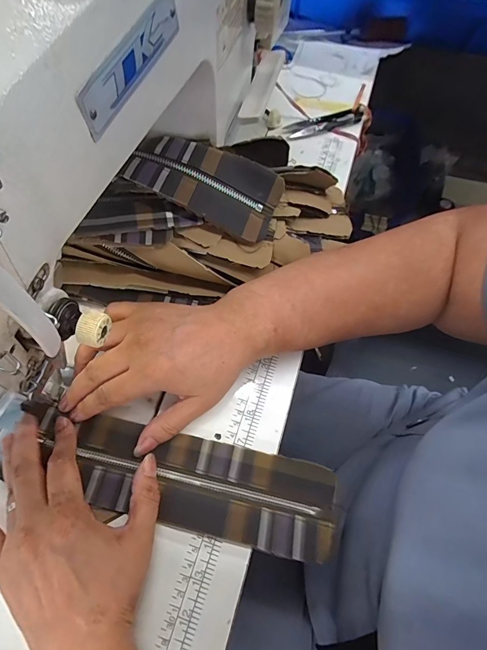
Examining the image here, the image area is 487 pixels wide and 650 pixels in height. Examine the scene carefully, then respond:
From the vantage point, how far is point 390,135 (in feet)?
3.285

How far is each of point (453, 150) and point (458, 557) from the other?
1219 mm

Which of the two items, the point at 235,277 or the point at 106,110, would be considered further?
the point at 235,277

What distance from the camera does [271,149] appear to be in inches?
14.53

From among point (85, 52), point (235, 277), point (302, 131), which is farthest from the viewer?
point (302, 131)

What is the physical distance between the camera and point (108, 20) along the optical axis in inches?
6.91

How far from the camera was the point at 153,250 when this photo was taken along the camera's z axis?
31.4cm

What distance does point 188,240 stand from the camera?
1.050ft

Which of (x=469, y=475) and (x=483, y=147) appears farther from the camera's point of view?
(x=483, y=147)

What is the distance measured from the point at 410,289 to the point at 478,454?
13.3cm

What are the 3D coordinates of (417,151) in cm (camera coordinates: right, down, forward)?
(48.6, -48.4, 108.6)

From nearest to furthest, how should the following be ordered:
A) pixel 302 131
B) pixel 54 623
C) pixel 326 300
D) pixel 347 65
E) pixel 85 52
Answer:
pixel 85 52 < pixel 54 623 < pixel 326 300 < pixel 302 131 < pixel 347 65

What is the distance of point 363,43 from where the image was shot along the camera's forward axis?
0.549 meters

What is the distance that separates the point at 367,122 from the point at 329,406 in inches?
14.46

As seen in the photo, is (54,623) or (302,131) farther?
(302,131)

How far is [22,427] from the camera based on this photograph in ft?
0.862

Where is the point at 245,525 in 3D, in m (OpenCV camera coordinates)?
(0.001, 0.153, 0.256)

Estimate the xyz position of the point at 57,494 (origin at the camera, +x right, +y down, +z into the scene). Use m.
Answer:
(-0.127, 0.116, 0.224)

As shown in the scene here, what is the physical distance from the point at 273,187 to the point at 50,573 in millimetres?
343

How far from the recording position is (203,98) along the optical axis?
31.3 cm

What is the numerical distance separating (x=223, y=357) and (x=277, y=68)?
326mm

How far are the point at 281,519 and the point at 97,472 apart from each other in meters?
0.149

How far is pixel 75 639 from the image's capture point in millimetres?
185
